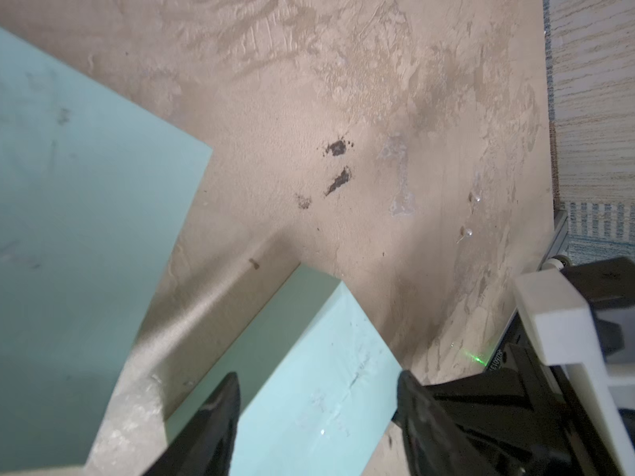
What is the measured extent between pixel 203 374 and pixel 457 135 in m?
0.247

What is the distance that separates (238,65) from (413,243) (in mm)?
160

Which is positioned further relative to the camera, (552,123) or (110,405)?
(552,123)

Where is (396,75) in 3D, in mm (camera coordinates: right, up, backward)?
(53, 103, -176)

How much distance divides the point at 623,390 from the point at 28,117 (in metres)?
0.220

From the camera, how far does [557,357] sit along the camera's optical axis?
11.5 centimetres

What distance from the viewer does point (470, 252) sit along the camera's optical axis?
0.863 feet

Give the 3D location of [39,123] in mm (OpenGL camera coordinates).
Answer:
(-69, 27, -66)

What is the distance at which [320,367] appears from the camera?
0.114 m

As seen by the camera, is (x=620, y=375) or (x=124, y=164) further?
(x=620, y=375)

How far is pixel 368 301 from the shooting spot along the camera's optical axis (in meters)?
0.183

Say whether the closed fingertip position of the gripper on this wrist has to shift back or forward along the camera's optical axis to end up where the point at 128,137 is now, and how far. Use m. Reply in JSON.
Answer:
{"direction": "back", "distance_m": 0.020}

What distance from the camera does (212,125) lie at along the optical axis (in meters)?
0.114

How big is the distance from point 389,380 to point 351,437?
0.032m

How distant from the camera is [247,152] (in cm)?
12.4

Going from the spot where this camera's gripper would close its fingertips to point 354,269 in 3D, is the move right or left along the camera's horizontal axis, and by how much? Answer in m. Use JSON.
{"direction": "right", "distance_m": 0.023}

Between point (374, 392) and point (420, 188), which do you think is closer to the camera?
point (374, 392)

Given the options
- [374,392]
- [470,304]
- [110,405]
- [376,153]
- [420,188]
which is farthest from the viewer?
[470,304]

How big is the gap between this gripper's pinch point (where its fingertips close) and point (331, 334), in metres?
0.022

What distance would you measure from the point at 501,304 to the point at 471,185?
6.41 inches

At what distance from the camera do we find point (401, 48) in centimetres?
17.6

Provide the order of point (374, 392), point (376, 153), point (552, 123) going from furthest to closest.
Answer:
point (552, 123) > point (376, 153) > point (374, 392)

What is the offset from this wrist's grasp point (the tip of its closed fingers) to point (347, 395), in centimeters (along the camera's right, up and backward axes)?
(1.3, -2.1, -3.0)

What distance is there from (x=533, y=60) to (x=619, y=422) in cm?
34.9

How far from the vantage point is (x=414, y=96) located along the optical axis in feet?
0.619

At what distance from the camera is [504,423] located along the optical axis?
5.89 inches

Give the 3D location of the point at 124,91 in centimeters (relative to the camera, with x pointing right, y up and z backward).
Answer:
(-7.0, 5.0, -9.6)
